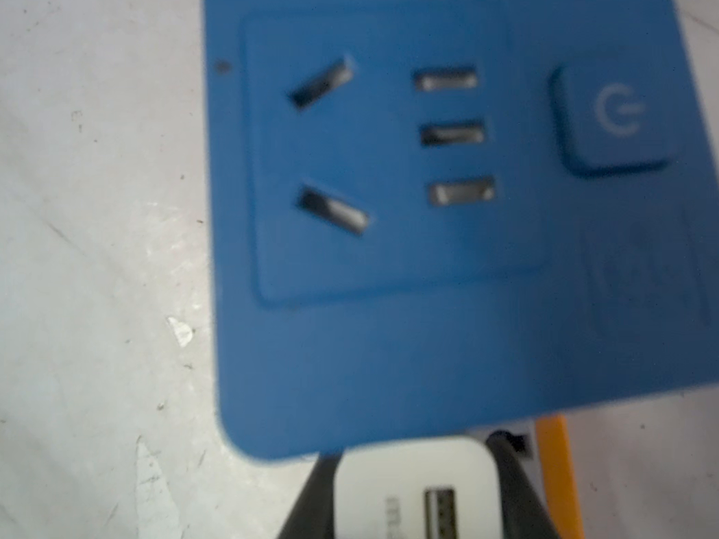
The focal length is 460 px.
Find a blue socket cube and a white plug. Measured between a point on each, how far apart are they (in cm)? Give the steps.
Blue socket cube: pixel (467, 175), depth ≈ 6.0 cm
White plug: pixel (415, 509), depth ≈ 7.4 cm
Gap in the image plane ≈ 4.9 cm
Depth gap = 7.4 - 6.0 = 1.4 cm
Straight-line distance = √(gap in the image plane² + depth gap²) = √(4.9² + 1.4²) = 5.1 cm
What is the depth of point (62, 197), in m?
0.144
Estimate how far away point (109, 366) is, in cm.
13.7
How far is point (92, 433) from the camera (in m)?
0.134
